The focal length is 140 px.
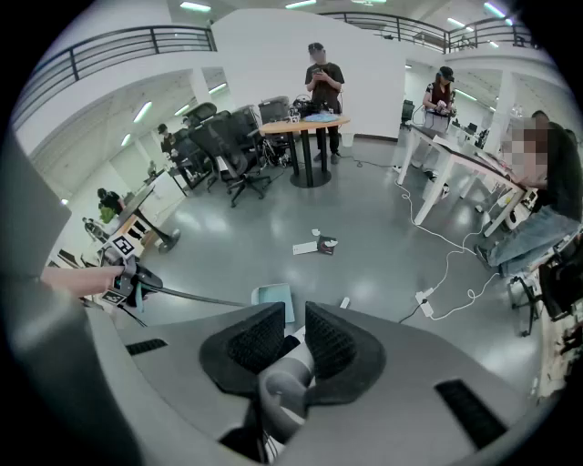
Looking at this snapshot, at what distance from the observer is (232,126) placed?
2.166 m

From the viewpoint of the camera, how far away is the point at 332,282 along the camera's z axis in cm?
93.5

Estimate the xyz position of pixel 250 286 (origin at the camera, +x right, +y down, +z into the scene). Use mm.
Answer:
(-340, 413, 1010)

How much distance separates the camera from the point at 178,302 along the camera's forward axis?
0.981 metres

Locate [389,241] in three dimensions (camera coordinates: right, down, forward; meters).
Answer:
(0.815, 0.071, 1.050)

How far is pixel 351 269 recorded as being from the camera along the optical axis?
0.967 metres

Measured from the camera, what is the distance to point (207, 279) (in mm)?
1096

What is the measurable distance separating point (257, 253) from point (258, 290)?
410 mm

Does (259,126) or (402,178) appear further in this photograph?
(259,126)

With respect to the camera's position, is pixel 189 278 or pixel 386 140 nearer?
pixel 189 278

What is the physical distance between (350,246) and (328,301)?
485 mm

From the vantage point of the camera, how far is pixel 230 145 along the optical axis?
1.177m

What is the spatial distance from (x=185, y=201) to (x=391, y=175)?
3524 millimetres

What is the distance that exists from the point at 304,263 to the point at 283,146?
6.980 ft

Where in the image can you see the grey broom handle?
(284, 383)

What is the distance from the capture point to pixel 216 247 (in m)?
1.324

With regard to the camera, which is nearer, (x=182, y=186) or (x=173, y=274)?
(x=173, y=274)

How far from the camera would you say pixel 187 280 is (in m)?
1.116

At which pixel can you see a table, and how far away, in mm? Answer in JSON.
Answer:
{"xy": [305, 126], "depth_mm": 995}
